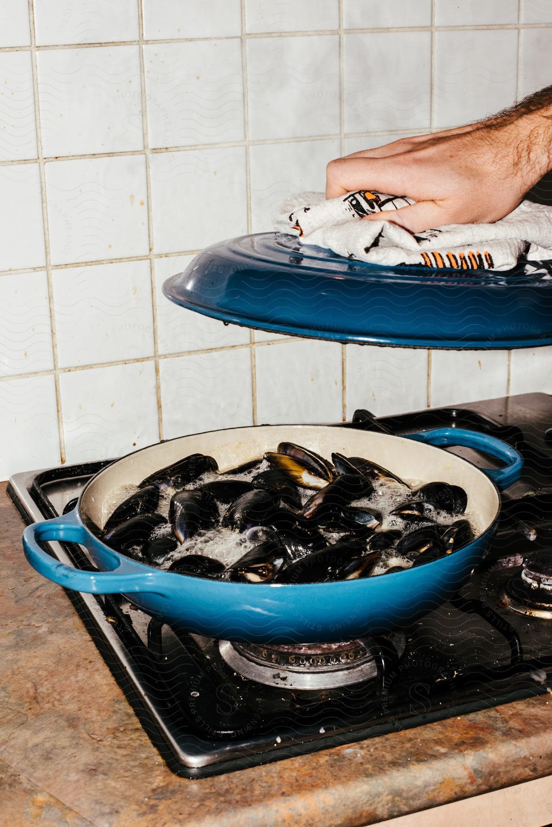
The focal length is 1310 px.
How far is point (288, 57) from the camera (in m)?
1.25
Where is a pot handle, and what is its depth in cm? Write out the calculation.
Location: (74, 574)
Opposite edges: (23, 533), (164, 595)
Size in pixels = sqrt((164 - 23)**2 + (595 - 533)**2) = 154 px
Actual size ~ 10.0 cm
Depth = focal length * actual size / size in pixels = 1310 * 10.0 / 154 = 85.1 cm
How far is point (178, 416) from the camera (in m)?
1.31
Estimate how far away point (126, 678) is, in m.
0.89
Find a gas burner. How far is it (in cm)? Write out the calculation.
Location: (311, 661)
Opposite edges: (228, 664), (402, 653)
Size in pixels = sqrt((402 - 228)**2 + (664 - 653)**2) = 174 px
Actual size ~ 11.9 cm
Depth = focal length * actual size / size in pixels = 1310 * 11.9 / 174 = 89.6 cm
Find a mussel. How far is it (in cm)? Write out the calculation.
Location: (323, 565)
Opposite edges: (277, 580), (361, 552)
Size in pixels = sqrt((361 - 277)**2 + (580 - 552)**2) = 89 px
Actual size ~ 6.0 cm
Depth = focal length * actual size / size in pixels = 1310 * 6.0 / 89 = 88.3 cm
